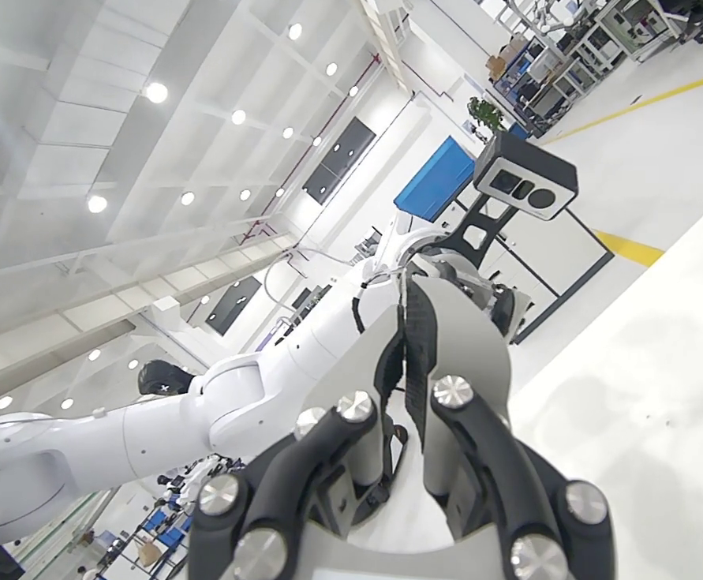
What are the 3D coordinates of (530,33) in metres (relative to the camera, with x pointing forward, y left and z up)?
(5.622, -2.815, 4.043)

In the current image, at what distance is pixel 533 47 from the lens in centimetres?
533.7

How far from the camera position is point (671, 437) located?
296 mm

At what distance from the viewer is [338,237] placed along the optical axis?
6433 mm

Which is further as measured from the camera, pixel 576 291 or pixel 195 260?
pixel 195 260

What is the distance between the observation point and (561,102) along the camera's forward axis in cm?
552.3

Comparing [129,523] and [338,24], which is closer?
[129,523]

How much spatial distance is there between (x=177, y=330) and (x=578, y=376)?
634.5 centimetres

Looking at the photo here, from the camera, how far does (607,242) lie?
2162mm

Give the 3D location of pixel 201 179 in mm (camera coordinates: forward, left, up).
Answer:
(5764, 2189, 1655)

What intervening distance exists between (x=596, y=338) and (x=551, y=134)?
6249 mm

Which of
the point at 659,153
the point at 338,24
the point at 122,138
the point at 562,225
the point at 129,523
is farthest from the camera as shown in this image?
the point at 338,24

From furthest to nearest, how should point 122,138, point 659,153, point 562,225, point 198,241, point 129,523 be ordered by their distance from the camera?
point 198,241, point 129,523, point 122,138, point 659,153, point 562,225

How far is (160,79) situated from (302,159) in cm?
282.9

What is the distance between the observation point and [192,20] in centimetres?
398.9

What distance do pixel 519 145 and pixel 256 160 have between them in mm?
6762

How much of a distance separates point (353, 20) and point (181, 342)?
18.888ft

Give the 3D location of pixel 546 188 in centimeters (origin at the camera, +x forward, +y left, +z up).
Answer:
(24.3, -13.2, 6.9)

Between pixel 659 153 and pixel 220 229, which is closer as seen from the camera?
pixel 659 153

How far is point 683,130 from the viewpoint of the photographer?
2.212 m

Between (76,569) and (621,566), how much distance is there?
7.097 meters

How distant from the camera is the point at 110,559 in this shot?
5046 millimetres

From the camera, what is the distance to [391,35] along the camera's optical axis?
5.666 meters
